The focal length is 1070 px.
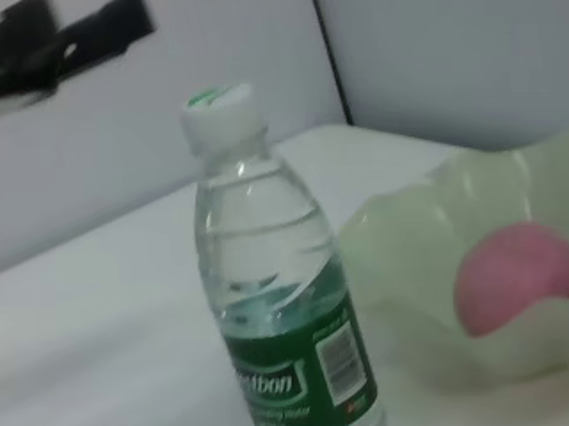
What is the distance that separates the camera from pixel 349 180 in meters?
0.828

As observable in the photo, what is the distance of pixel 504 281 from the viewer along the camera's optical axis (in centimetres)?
49.8

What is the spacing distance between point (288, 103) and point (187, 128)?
1.787ft

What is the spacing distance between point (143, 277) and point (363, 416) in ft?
1.111

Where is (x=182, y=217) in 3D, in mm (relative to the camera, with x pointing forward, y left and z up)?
(867, 82, -4)

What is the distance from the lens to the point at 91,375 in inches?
25.41

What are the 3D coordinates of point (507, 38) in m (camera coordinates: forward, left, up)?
(0.749, -0.154, 0.121)

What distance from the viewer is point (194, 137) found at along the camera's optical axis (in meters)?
0.425

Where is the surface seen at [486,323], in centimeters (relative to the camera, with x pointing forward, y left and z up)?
(50.6, -9.5, -5.3)

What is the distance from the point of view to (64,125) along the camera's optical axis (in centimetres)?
87.9

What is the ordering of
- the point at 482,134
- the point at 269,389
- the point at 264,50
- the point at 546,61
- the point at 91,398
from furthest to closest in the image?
1. the point at 264,50
2. the point at 482,134
3. the point at 546,61
4. the point at 91,398
5. the point at 269,389

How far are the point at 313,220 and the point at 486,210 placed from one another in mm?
212

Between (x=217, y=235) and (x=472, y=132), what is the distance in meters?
0.444

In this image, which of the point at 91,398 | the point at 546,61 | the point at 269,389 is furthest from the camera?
the point at 546,61

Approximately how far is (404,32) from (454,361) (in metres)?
0.401

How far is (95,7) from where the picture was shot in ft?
2.850

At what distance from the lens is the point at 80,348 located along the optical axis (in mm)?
687

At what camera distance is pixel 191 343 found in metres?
0.647

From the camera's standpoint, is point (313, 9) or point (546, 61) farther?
point (313, 9)

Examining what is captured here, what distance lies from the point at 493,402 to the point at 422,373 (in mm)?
50

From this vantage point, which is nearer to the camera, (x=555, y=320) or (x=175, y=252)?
(x=555, y=320)

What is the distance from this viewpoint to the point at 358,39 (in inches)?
36.46

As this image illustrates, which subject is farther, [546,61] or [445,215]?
[546,61]
